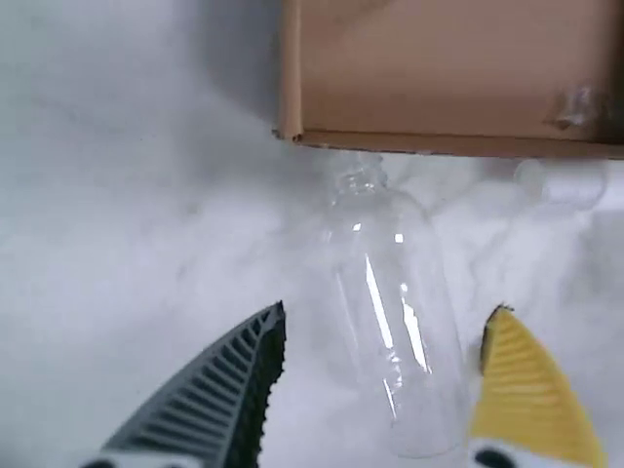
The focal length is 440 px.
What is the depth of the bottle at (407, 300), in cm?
18.6
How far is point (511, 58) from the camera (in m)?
0.165
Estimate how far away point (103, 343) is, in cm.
18.2
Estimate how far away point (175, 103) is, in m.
0.161
